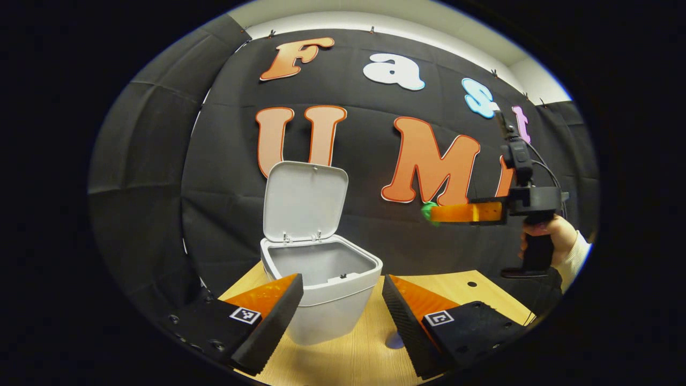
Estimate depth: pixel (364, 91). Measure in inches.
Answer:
Its depth is about 18.7 inches.
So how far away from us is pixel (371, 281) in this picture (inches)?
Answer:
Pixel (371, 281) sits about 11.1 inches away.
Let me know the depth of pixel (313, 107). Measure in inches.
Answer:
18.6 inches, roughly.
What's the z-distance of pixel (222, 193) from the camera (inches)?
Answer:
21.2 inches, roughly.
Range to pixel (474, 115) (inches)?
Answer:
18.4 inches.
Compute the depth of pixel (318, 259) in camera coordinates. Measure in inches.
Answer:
18.1 inches.
